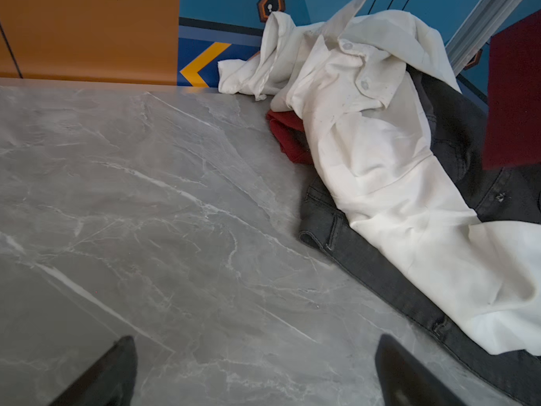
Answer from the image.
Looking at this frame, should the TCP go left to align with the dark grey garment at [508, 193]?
No
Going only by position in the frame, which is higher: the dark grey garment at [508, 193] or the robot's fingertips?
The dark grey garment at [508, 193]
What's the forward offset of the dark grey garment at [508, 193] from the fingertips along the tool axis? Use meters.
0.205 meters
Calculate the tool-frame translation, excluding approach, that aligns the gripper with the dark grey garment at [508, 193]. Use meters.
0.287 meters right, then 0.040 meters down
